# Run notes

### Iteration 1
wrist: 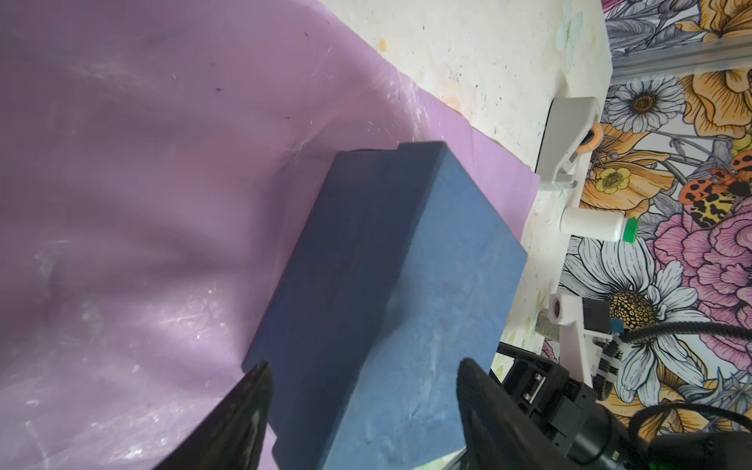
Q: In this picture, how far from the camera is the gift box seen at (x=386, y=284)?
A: 9.7 cm

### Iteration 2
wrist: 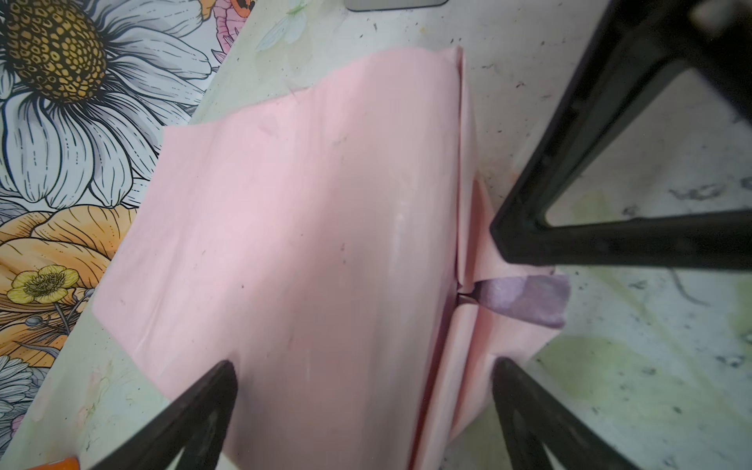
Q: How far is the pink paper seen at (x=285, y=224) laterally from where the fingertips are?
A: 3.5 cm left
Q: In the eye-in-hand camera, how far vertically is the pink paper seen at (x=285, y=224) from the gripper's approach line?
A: 3.6 cm up

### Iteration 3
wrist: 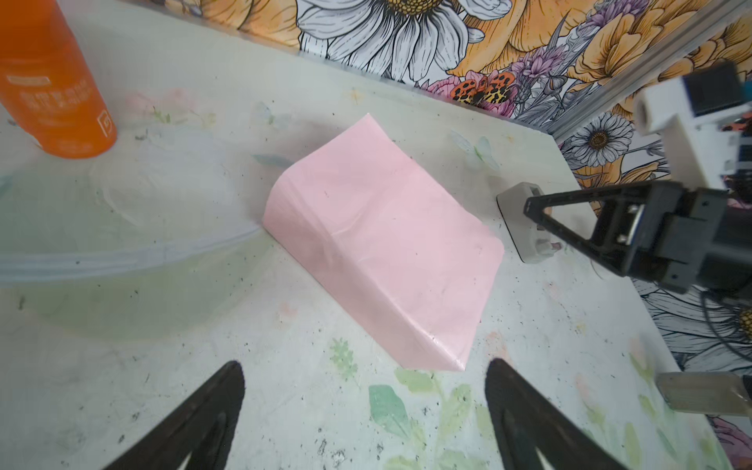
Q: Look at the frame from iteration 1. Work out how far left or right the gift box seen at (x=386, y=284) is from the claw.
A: 0.8 cm right
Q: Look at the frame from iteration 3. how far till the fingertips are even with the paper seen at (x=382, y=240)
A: 13.3 cm
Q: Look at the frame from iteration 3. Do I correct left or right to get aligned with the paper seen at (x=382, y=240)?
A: right
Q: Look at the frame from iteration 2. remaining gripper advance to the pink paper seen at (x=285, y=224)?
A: 4.5 cm
